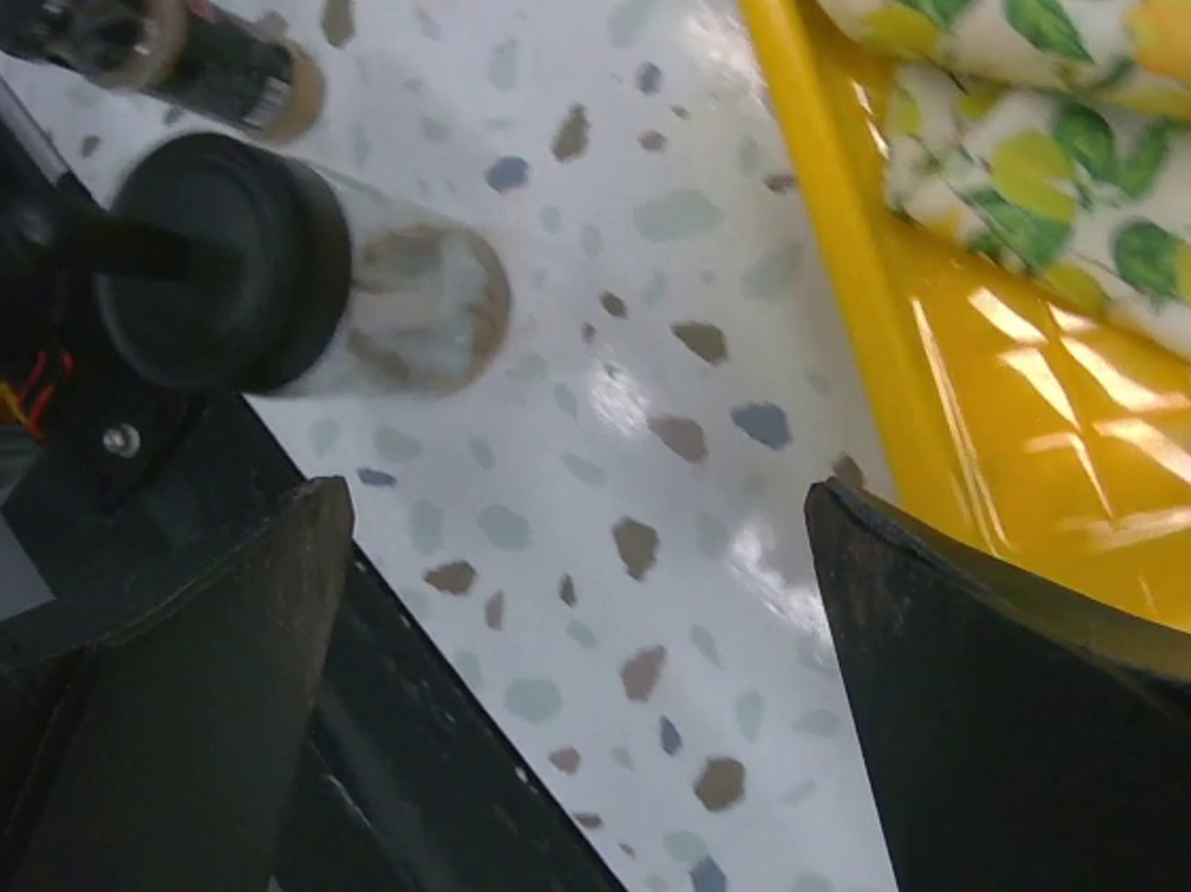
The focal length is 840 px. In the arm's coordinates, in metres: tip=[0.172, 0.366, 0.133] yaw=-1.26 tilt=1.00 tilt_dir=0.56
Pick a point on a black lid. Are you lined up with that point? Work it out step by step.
Black lid: pixel (249, 320)
Going straight down, the gripper lands at: (716, 481)
Gap right in the image ≈ -0.079 m
Gap up in the image ≈ 0.037 m
Image right, in the arm's axes = (cos(yaw), sin(yaw)) = (cos(-1.26), sin(-1.26)) = (0.306, -0.952)
Image up, in the arm's axes = (-sin(yaw), cos(yaw)) = (0.952, 0.306)
Move = gap right * image right + gap up * image up = -0.079 * (0.306, -0.952) + 0.037 * (0.952, 0.306) = (0.011, 0.087) m
Goal = tip + move = (0.172, 0.366) + (0.011, 0.087) = (0.183, 0.453) m
Length of the move = sqrt(0.011^2 + 0.087^2) = 0.088 m
Lined up (within 0.02 m)? 0.088 >= 0.02, so no
